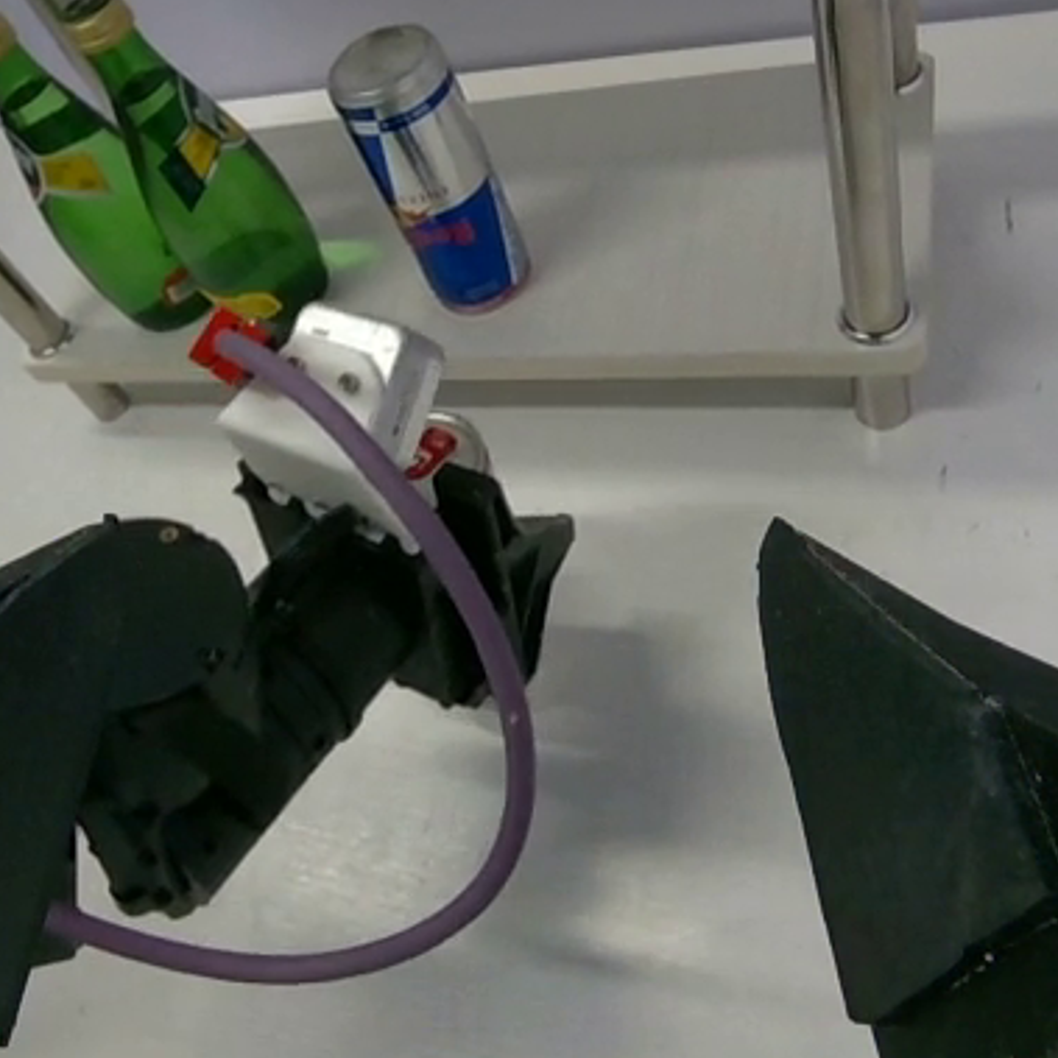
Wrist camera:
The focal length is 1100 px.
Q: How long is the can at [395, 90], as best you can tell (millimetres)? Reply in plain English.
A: It's about 139 millimetres long.
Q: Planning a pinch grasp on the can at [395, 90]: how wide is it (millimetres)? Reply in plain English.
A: Around 49 millimetres across.
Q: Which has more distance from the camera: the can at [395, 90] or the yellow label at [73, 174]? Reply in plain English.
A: The farther one is the yellow label.
